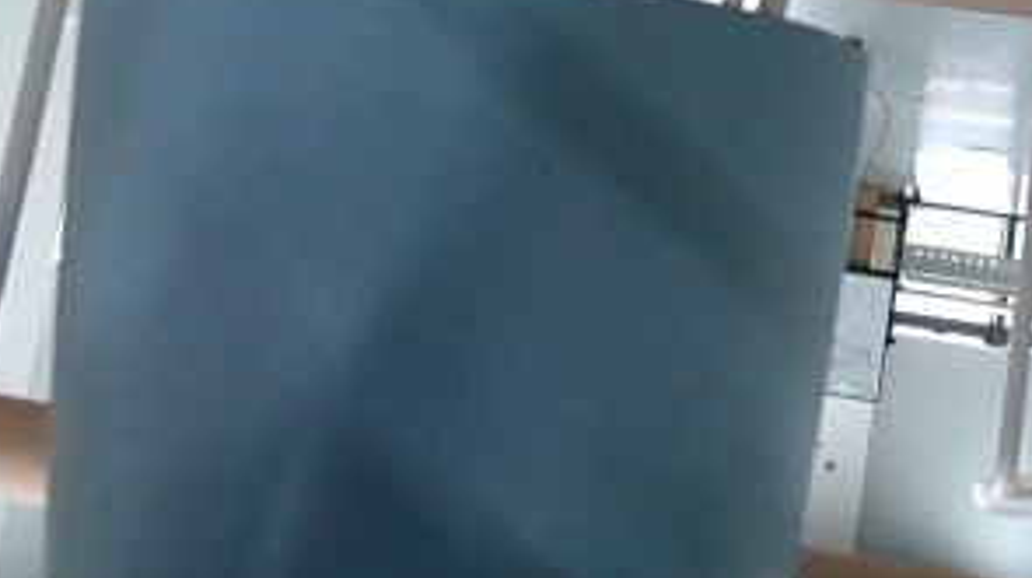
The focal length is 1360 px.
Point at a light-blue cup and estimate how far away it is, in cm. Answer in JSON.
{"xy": [453, 264], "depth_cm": 8.9}
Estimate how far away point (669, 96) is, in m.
0.091
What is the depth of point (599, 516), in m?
0.093
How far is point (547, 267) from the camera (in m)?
0.090
